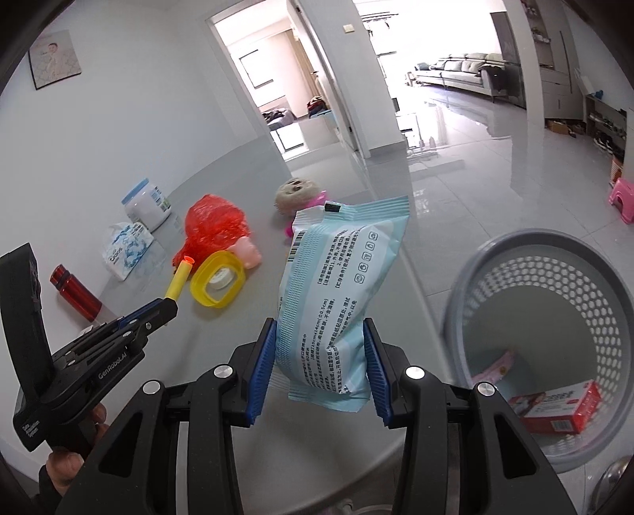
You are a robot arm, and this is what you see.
Distance from camera to the pale blue packet seen at (337, 301): does it exceed 200 mm? True or false?
=> False
Distance from camera to the spot at (144, 227): does it exceed 1000 mm? True or false?
=> False
Distance from camera to the spot at (420, 319): does it exceed 110 mm? True or false?
=> True
Distance from camera to the spot at (421, 173): does it exceed 1000 mm? True or false?
=> True
Distance from camera to the spot at (166, 396): does it exceed 36 mm? True or false?
=> True
Distance from camera to the spot at (520, 346): does it exceed 200 mm? True or false?
=> True
